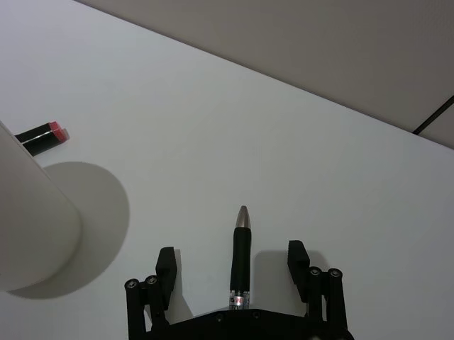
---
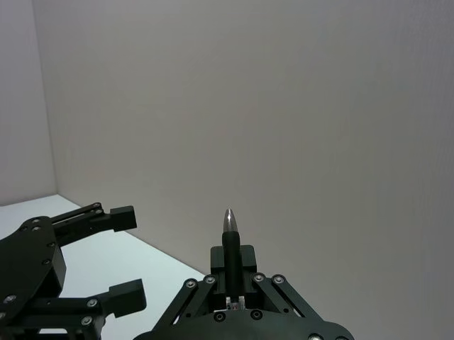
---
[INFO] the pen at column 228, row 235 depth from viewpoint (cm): 16.0
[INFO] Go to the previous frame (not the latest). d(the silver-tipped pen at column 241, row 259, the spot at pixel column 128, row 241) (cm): 8.4
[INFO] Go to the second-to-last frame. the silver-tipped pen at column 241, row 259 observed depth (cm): 18.5
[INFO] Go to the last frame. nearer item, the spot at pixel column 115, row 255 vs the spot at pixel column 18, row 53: spot at pixel column 115, row 255
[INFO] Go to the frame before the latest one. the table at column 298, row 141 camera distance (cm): 23.5
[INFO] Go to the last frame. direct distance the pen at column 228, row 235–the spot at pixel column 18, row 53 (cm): 88.4
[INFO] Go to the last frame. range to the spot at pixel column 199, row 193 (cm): 43.2
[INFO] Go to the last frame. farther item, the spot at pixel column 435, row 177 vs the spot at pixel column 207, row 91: spot at pixel column 207, row 91
